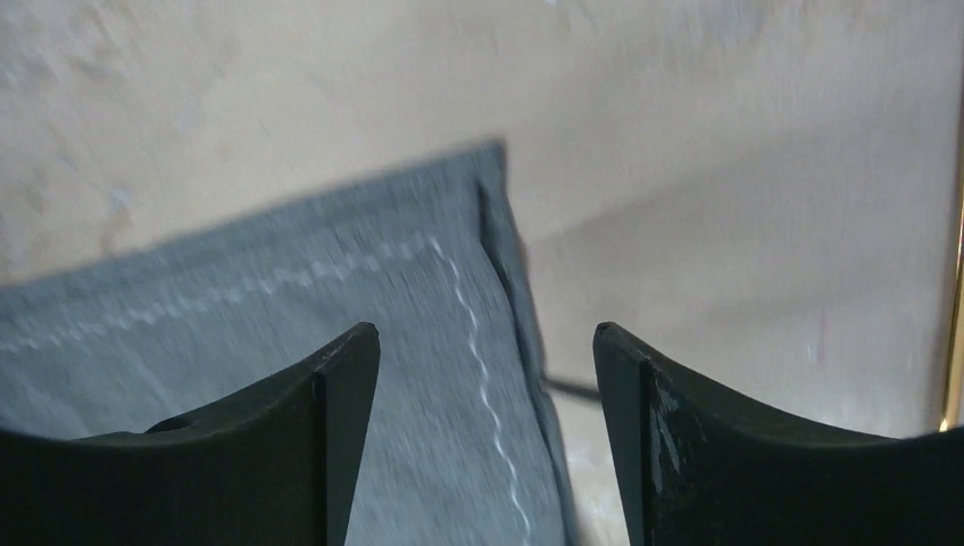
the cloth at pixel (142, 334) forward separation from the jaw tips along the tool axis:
72 mm
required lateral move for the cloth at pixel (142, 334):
left
